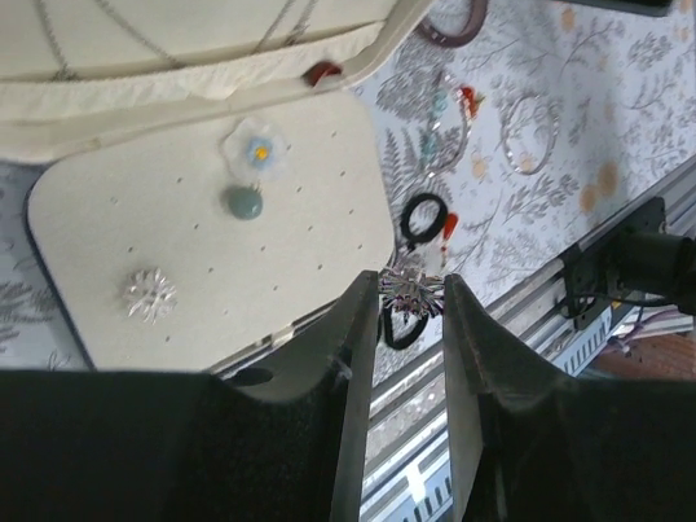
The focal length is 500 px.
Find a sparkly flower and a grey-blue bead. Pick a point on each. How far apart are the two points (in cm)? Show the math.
Sparkly flower: at (254, 149), depth ≈ 21.5 cm
Grey-blue bead: at (246, 204), depth ≈ 21.5 cm
Difference in the image plane ≈ 2.4 cm
Depth difference = 21.5 − 21.5 = 0.0 cm
Straight-line distance = √(difference in the image plane² + depth difference²) = √(2.4² + 0.0²) = 2.4 cm
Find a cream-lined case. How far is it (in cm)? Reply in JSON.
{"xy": [157, 95], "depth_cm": 20.1}
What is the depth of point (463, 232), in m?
0.371
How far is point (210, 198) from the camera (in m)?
0.211
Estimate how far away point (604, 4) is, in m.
0.176
